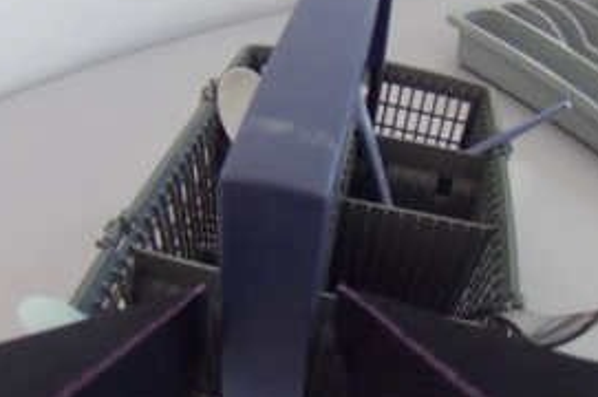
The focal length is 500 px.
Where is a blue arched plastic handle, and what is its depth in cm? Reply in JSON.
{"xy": [285, 157], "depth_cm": 7.2}
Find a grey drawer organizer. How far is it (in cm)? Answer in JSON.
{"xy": [546, 47], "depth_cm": 48.7}
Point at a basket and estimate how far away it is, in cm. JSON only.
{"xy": [422, 254], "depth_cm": 21.2}
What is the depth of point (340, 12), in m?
0.10
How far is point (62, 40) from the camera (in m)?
0.49
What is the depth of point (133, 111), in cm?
44.7
